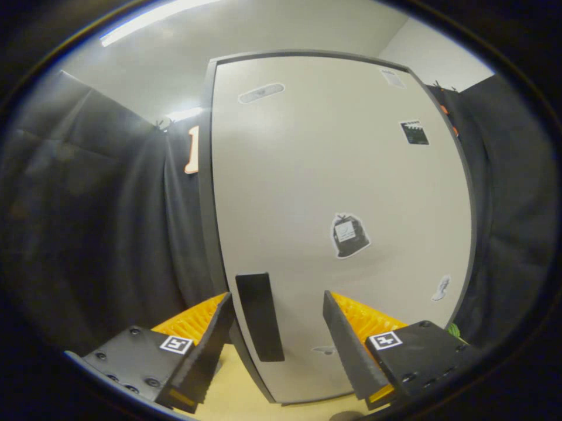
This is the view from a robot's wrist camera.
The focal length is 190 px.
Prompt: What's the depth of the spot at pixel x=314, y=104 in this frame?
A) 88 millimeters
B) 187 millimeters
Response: B)

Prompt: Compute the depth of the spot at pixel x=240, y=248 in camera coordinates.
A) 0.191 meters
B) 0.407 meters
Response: A)

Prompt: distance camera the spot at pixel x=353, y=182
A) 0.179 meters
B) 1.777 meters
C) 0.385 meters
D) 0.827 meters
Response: A)

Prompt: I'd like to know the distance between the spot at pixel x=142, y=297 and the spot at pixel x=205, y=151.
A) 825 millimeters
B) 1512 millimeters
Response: A)

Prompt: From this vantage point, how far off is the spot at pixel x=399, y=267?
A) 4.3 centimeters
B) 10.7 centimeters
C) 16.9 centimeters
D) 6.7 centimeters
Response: C)

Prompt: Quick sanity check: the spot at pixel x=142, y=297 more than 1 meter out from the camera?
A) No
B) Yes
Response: A)

